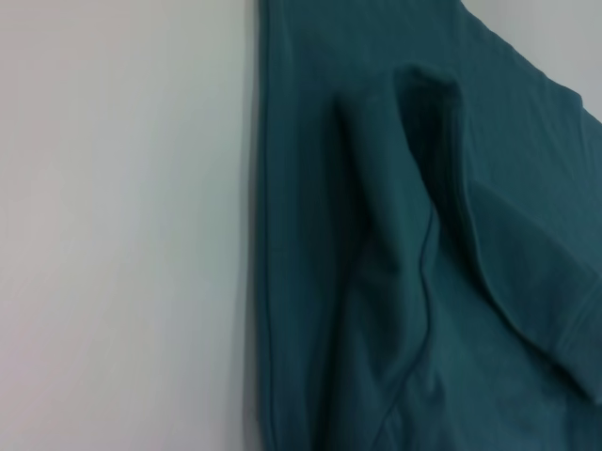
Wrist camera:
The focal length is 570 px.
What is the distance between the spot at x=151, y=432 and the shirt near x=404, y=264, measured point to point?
0.123 m

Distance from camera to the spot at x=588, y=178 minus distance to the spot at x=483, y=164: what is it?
0.123 m

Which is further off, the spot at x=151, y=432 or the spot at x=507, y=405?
the spot at x=507, y=405

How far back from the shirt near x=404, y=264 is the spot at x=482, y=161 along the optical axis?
0.136 m

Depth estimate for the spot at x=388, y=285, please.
0.234 m

